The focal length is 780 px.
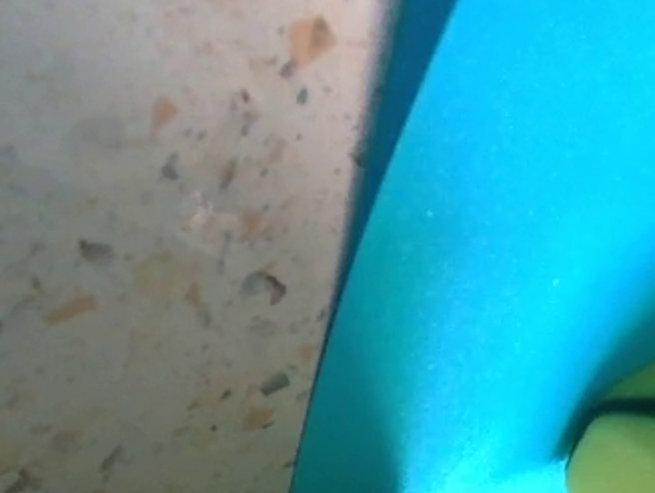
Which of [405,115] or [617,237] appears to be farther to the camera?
[617,237]

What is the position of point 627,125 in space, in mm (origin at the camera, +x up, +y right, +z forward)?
(13, 33, 83)

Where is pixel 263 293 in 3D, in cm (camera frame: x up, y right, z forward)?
(-0.4, -0.5, 6.3)

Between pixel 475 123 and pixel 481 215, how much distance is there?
1.1cm

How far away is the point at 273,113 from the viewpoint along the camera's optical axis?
56mm

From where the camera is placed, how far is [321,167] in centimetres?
6.1

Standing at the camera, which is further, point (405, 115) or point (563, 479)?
point (563, 479)

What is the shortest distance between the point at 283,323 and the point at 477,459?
0.05m

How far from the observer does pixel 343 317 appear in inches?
2.76

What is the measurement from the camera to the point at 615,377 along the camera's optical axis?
4.57 inches

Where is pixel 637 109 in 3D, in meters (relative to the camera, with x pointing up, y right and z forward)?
(0.015, 0.034, 0.083)

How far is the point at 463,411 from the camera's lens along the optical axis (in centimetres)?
9.2

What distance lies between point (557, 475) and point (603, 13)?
76mm

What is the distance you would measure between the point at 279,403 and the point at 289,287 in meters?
0.01

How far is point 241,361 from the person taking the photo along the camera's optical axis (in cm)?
6.4

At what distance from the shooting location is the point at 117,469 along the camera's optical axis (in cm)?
6.1

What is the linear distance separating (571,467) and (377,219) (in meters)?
0.07

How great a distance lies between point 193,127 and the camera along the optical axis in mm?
52

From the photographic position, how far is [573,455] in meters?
0.12

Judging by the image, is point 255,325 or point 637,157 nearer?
point 255,325

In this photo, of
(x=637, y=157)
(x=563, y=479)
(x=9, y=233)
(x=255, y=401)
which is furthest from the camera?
(x=563, y=479)

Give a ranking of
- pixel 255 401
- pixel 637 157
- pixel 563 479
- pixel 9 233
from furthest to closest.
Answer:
pixel 563 479, pixel 637 157, pixel 255 401, pixel 9 233

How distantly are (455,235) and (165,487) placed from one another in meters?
0.04
